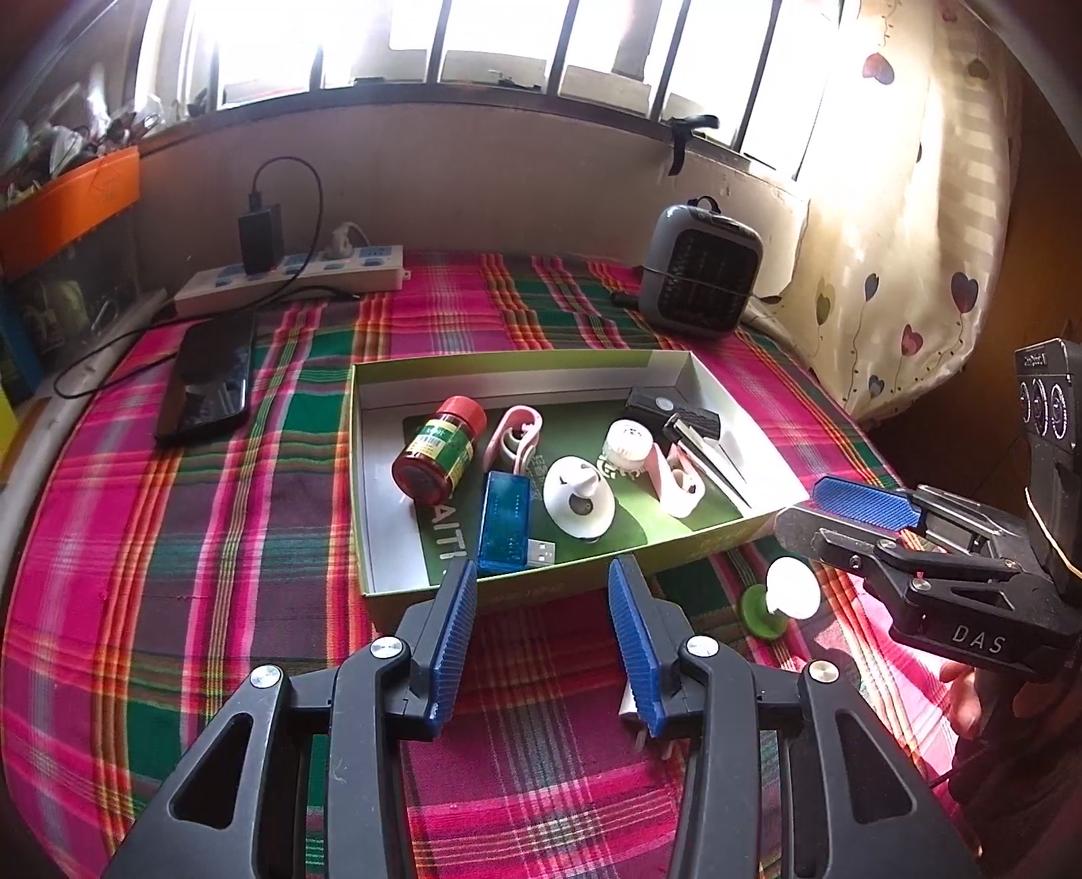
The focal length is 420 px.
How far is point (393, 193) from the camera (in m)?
0.385
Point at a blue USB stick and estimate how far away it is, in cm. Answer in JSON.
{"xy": [504, 517], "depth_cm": 18.8}
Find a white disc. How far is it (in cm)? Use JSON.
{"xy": [579, 497], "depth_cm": 19.6}
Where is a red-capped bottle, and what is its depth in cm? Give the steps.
Position in the image: (440, 449)
Edge pixels: (418, 431), (466, 468)
Apparent size = sqrt((466 - 418)^2 + (468 - 431)^2) = 61 px
Real size: about 2.9 cm
Depth = focal length * real size / apparent size = 420 * 2.9 / 61 = 20.0 cm
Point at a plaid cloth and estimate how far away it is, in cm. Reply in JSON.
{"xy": [202, 541], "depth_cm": 16.0}
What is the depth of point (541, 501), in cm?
21.6
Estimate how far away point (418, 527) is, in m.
0.191
